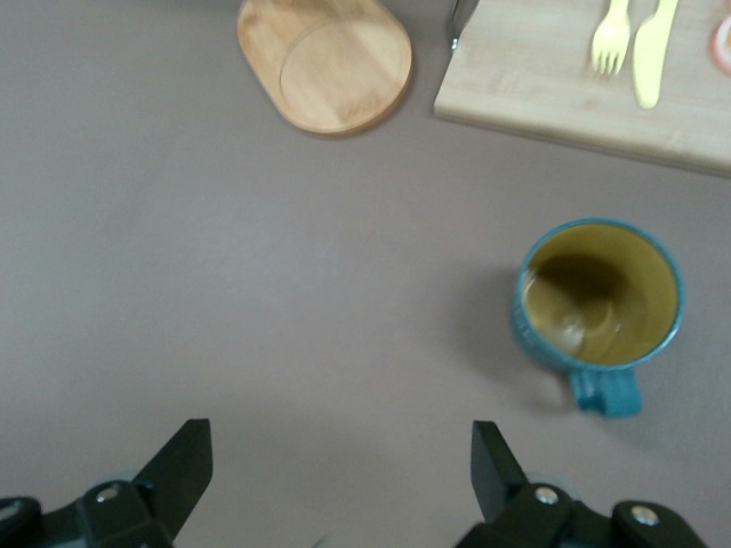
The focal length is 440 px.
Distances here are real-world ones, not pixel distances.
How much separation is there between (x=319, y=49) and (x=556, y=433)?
392mm

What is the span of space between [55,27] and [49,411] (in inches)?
18.03

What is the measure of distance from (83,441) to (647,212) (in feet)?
1.620

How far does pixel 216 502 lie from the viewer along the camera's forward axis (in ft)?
1.111

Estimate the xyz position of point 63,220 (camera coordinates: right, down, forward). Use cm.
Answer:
(-31.4, -6.0, 45.0)

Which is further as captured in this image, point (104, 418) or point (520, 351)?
point (104, 418)

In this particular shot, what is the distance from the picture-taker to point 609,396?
8.96 inches

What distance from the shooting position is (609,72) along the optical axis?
0.346 meters

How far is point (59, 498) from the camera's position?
1.208 ft

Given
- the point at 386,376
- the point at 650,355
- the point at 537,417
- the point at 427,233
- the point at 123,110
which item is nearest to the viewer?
the point at 650,355

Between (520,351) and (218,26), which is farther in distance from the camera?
(218,26)

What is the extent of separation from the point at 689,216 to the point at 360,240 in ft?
0.814

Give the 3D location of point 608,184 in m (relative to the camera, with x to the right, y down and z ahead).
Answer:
(0.185, -0.073, 0.340)

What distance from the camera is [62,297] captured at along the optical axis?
0.424 m

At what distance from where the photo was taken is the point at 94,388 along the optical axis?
0.389m

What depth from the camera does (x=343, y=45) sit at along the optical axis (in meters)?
0.420

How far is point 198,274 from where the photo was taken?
1.306ft

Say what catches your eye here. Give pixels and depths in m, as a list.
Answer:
- cup (597, 307): 0.317 m
